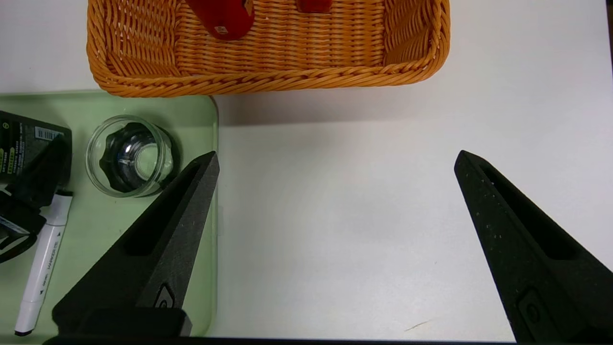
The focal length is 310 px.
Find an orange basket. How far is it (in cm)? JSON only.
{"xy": [371, 44], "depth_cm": 32.5}
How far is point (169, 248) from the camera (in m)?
0.081
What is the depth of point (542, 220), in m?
0.087
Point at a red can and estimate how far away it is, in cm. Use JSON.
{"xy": [226, 16], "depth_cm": 28.6}
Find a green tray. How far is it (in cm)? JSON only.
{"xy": [103, 214], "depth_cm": 33.4}
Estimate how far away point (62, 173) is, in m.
0.320
